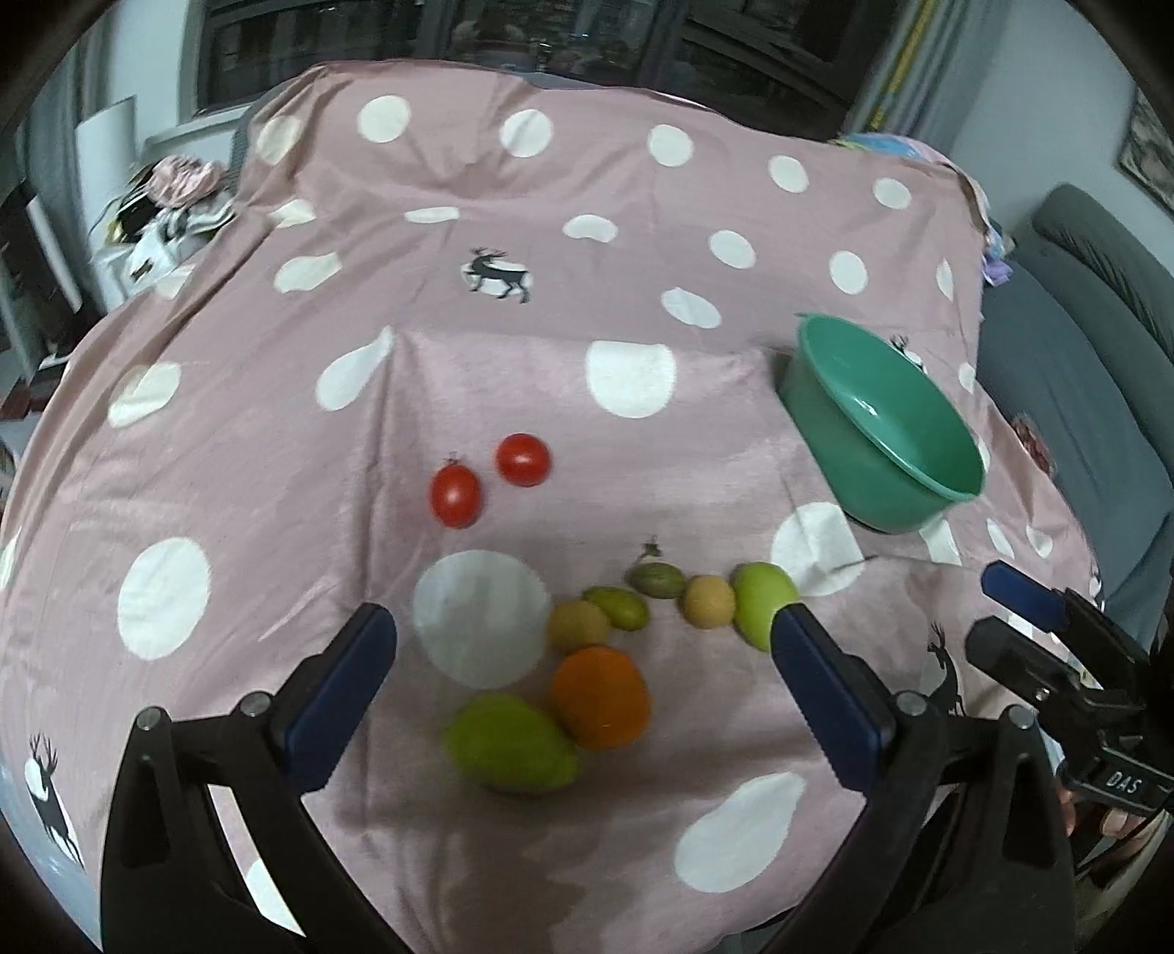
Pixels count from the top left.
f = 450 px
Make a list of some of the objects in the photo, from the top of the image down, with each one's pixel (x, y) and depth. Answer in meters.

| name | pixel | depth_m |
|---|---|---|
| green plastic bowl | [858, 394] | 0.391 |
| red cherry tomato | [524, 460] | 0.240 |
| red cherry tomato | [456, 490] | 0.212 |
| small green fruit | [653, 580] | 0.220 |
| small green fruit | [761, 589] | 0.210 |
| small brown fruit | [708, 602] | 0.210 |
| small green fruit | [626, 610] | 0.203 |
| orange fruit | [598, 693] | 0.154 |
| small green fruit | [502, 742] | 0.137 |

